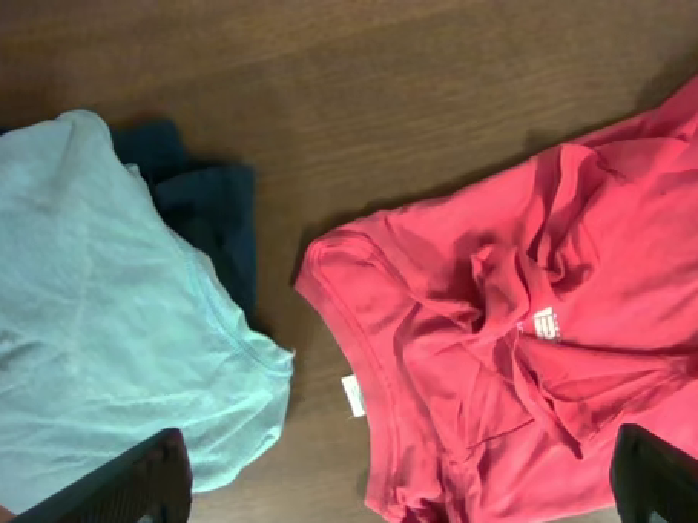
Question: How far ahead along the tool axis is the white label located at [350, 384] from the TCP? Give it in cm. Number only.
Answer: 24.4

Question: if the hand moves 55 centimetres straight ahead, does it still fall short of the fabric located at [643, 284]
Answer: no

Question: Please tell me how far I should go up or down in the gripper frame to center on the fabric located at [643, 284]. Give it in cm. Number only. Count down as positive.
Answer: 10.0

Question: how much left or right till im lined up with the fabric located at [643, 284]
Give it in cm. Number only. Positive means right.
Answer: 18.2

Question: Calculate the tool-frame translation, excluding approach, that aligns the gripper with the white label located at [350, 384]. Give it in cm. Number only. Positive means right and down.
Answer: (-4.3, 17.6)

